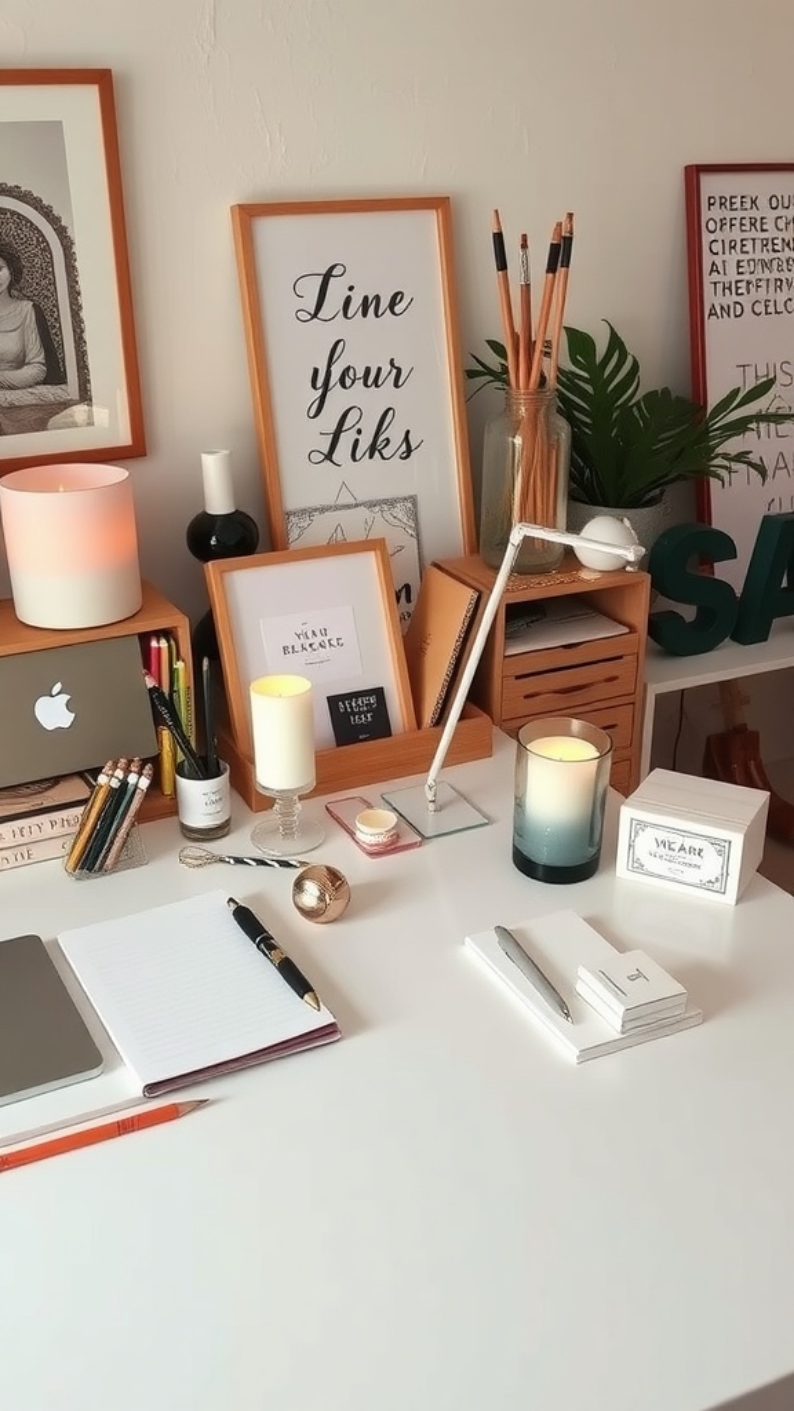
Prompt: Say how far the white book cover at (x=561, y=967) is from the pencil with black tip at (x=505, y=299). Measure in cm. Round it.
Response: 74

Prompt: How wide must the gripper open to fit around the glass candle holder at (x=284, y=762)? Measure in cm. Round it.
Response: 6

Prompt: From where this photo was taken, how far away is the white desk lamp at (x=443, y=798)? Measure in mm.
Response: 2028

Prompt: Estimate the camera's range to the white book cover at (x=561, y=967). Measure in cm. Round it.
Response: 174

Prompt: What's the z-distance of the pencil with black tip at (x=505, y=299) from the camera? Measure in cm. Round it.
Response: 209

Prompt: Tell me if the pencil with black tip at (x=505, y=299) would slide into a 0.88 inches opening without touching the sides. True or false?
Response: True.

